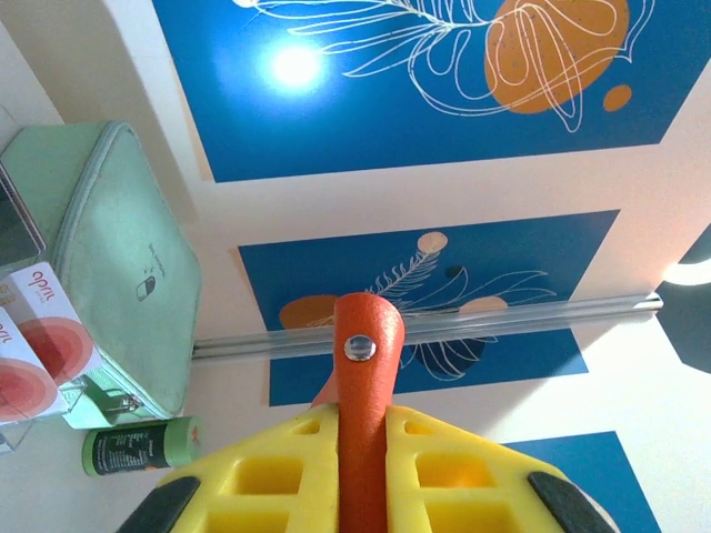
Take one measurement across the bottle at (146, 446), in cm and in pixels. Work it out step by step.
Real size ~ 11.2 cm
Opposite edges: (82, 455), (197, 439)
Apparent size = sqrt((197 - 82)**2 + (455 - 439)**2) = 116 px
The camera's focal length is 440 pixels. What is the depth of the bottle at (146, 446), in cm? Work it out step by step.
Depth = focal length * real size / apparent size = 440 * 11.2 / 116 = 42.5 cm
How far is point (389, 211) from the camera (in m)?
0.652
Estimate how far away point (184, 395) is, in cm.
48.8
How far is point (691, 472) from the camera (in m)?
0.730
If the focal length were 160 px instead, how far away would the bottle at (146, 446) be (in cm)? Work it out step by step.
Depth = focal length * real size / apparent size = 160 * 11.2 / 116 = 15.4 cm
